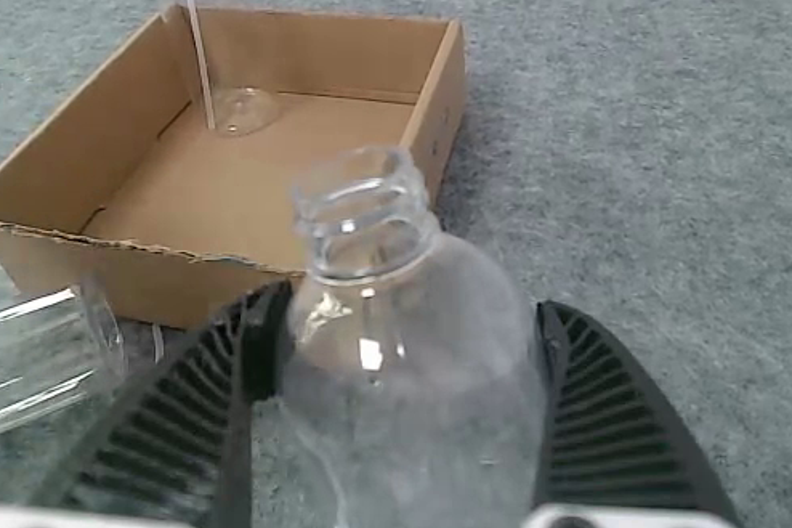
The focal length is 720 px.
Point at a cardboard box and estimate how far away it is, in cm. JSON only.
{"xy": [122, 191], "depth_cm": 35.7}
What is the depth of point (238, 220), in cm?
34.0
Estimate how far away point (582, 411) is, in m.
0.100
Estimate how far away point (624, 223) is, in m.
0.304
